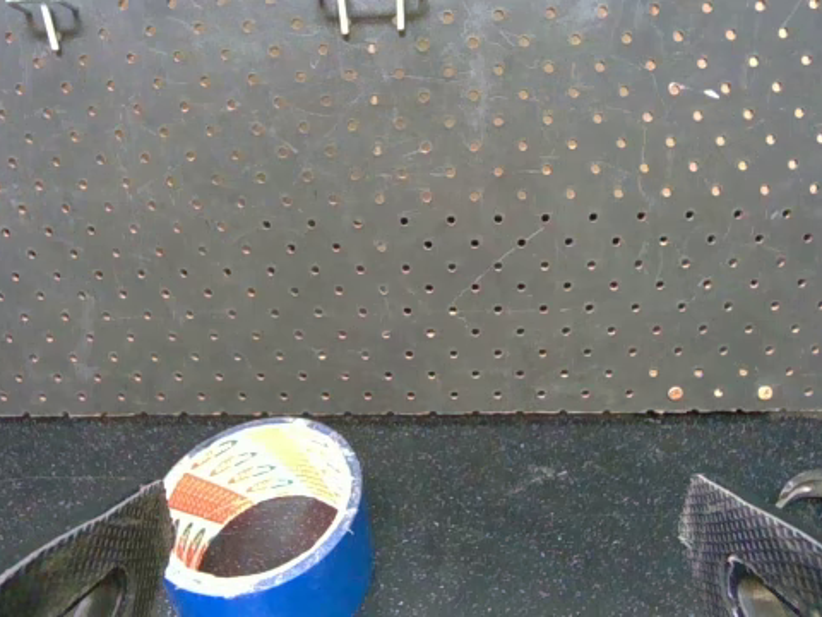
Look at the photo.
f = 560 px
Question: From the tips of the fingers, how far is it to the tape roll?
a: 8.0 inches b: 4.1 inches c: 2.1 inches
Answer: a

